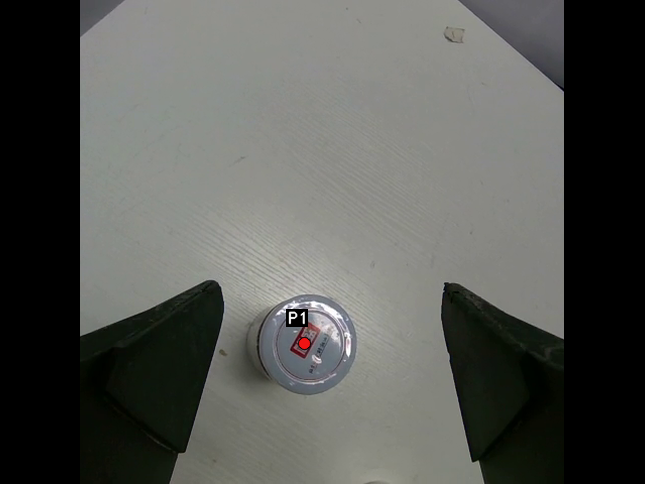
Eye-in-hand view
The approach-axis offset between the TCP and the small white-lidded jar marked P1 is 0.026 m.
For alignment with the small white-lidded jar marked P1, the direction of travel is left.
